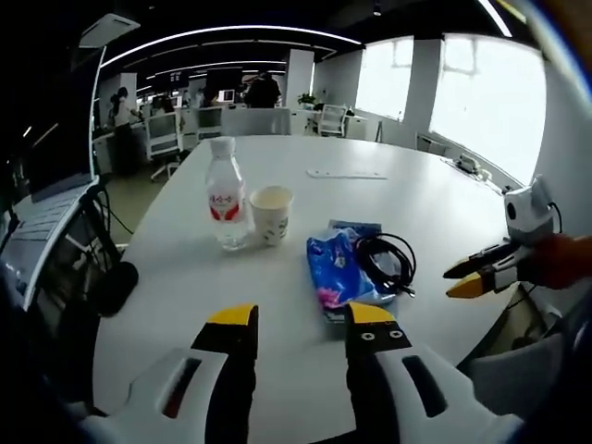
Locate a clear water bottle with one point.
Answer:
(226,197)

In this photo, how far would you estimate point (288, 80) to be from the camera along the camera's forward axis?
4716 millimetres

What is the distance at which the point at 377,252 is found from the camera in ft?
1.027

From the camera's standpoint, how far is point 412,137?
8.668 ft

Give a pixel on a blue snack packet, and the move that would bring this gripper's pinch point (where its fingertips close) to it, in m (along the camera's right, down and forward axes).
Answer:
[338,273], offset (0.052, 0.022, 0.134)

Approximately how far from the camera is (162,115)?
1621mm

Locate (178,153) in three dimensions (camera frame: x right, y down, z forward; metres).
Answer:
(-1.529, -0.841, 1.986)

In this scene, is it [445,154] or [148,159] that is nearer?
[148,159]

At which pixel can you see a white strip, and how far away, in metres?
[345, 175], 0.603 metres

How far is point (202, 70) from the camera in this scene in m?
3.836

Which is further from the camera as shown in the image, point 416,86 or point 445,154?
point 416,86

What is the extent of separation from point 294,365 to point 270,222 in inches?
7.70

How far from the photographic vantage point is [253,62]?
4481 mm

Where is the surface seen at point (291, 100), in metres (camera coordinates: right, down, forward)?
(-0.302, -3.620, 5.103)

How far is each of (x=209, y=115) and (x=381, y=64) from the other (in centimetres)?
357.4

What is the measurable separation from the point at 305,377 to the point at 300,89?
6333 millimetres

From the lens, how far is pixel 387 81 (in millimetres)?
2928

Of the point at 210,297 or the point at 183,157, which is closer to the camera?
the point at 210,297

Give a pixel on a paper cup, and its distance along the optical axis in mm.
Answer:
(271, 214), 273 mm

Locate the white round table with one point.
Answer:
[185,277]

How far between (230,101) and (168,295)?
11.046 ft

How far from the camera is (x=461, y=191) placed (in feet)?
2.253

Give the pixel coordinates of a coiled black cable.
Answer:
(384, 261)
